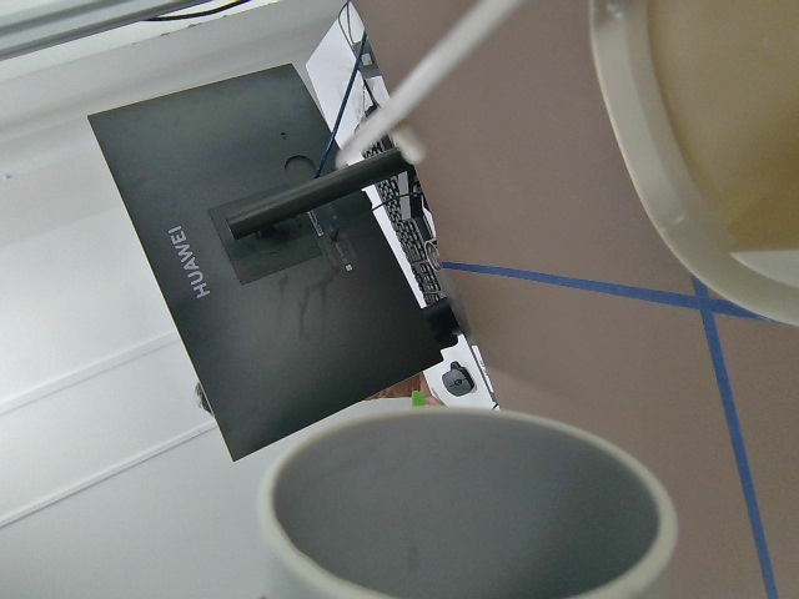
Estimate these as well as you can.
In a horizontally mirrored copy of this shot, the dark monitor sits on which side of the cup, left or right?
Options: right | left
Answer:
right
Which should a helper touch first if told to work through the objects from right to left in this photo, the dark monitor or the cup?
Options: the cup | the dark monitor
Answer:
the cup
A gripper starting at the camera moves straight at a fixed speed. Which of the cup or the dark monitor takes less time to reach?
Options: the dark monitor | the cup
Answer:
the cup
